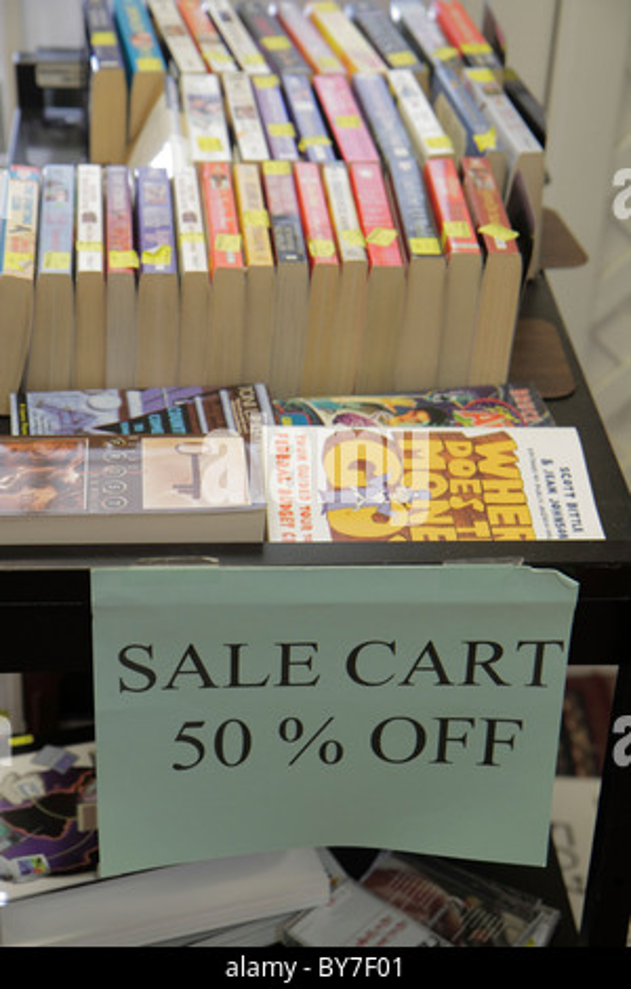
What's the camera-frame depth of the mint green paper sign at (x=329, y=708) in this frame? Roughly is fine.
I'd say 126 cm.
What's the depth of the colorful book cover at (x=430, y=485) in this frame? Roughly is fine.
I'd say 128 cm.
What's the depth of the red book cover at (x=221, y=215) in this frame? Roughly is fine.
I'd say 136 cm.
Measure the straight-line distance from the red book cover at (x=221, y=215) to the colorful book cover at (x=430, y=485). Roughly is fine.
Somewhere around 23 cm.
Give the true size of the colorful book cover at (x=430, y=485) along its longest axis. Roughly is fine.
Roughly 20 cm.
